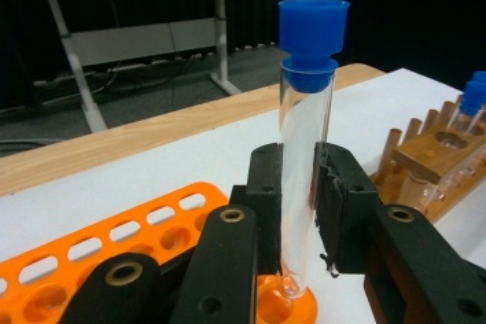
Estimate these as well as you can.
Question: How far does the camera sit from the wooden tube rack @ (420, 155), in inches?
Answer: 7.7 in

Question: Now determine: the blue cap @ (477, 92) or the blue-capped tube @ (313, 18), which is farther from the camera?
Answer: the blue cap

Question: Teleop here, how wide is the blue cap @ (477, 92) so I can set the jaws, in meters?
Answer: 0.016 m

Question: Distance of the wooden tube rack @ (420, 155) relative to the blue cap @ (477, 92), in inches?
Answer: 2.1 in

